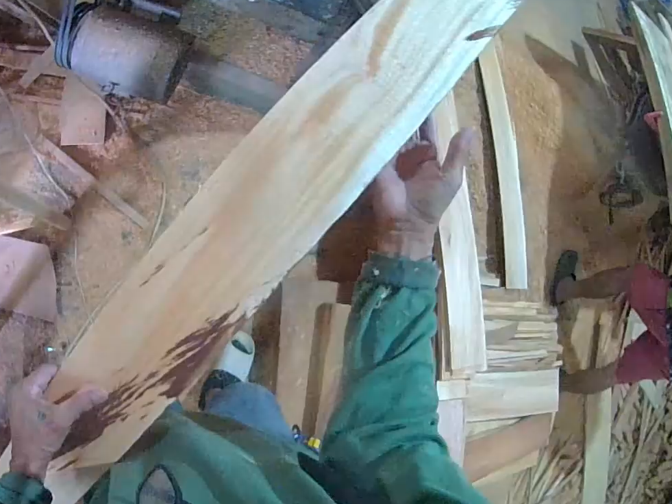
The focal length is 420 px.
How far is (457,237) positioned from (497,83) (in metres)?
0.96

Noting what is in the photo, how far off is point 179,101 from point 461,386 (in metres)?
1.22

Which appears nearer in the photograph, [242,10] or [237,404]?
[242,10]

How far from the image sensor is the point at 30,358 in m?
0.99

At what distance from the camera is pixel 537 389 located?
125.9 cm

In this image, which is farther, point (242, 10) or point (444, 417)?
point (444, 417)

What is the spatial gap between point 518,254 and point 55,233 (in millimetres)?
1646

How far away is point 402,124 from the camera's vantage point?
1.407 ft

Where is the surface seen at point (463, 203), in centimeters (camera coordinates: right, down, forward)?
(36.1, -13.6, 114.5)

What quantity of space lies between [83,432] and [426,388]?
1.256ft

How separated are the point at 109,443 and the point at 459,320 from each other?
0.91 m

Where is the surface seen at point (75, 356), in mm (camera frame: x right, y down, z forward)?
(-293, 118, 403)

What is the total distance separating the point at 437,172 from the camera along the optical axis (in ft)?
1.42

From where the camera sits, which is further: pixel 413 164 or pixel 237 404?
pixel 237 404

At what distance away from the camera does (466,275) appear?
1.11 metres

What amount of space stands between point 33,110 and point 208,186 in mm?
1109

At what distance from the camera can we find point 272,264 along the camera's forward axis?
0.42 metres

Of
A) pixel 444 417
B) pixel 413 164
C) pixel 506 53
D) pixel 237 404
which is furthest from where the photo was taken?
pixel 506 53

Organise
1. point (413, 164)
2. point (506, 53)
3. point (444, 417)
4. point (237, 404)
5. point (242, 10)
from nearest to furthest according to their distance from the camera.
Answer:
point (413, 164), point (242, 10), point (237, 404), point (444, 417), point (506, 53)

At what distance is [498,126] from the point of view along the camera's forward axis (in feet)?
5.34

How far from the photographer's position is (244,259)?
0.42 meters

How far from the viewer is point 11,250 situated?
38.64 inches

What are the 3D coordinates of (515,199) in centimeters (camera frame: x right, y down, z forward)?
(73.3, -21.6, 158.9)
